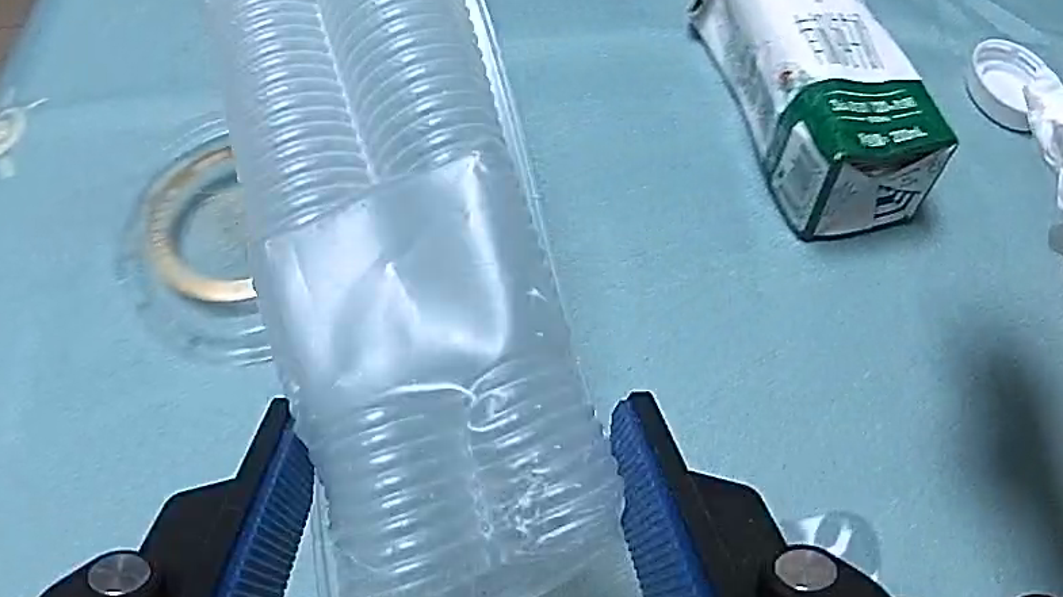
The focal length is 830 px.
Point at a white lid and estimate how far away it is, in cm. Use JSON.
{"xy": [1000, 69], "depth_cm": 27.0}
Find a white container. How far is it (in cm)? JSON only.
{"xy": [428, 368], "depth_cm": 10.9}
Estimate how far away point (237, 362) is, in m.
0.219
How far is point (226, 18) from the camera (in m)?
0.138
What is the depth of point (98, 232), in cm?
24.7
